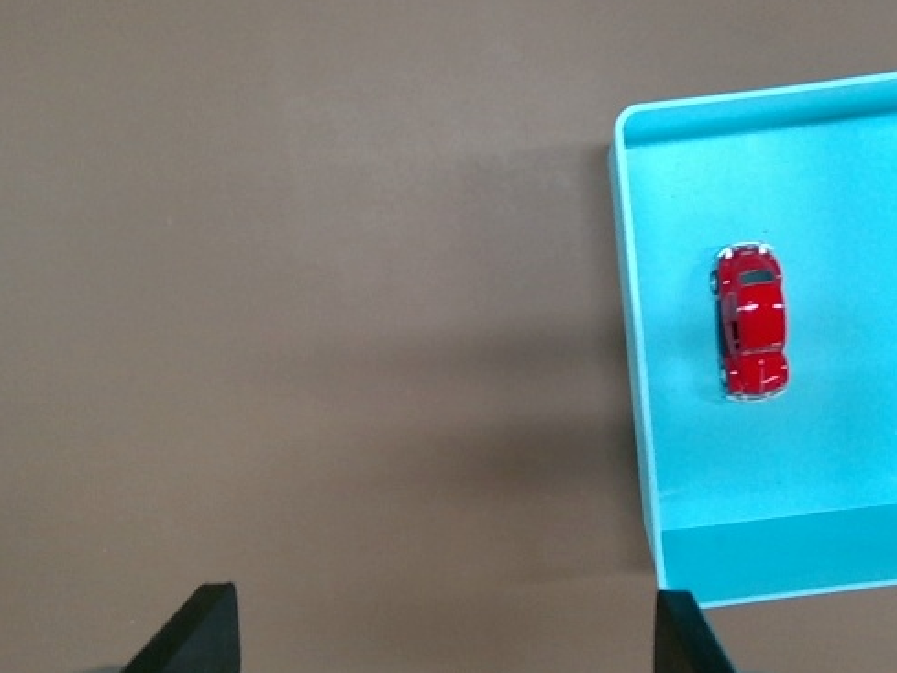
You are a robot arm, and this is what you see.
Input: Robot, is the box at (631, 329) under 600 millimetres from your finger tips?
A: No
B: Yes
Output: B
